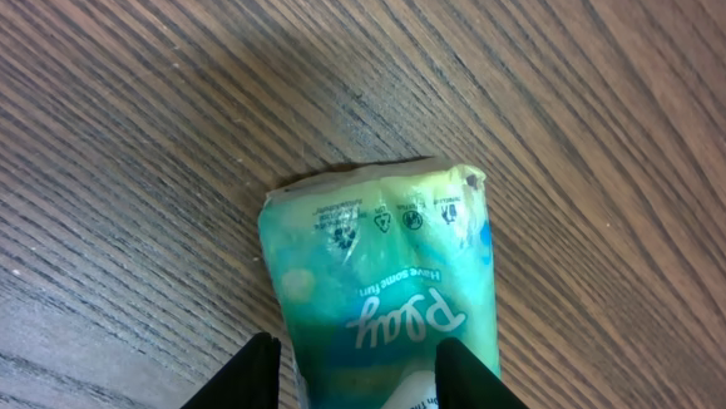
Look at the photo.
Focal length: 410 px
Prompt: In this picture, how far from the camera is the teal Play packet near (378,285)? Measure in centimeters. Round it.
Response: around 9cm

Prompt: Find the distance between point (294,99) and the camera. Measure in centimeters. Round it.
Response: around 10cm

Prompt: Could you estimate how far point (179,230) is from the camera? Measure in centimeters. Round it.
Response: around 11cm

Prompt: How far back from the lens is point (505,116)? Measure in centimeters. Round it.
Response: around 12cm

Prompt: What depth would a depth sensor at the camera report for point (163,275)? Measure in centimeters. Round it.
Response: around 11cm

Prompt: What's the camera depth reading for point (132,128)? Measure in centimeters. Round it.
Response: around 10cm

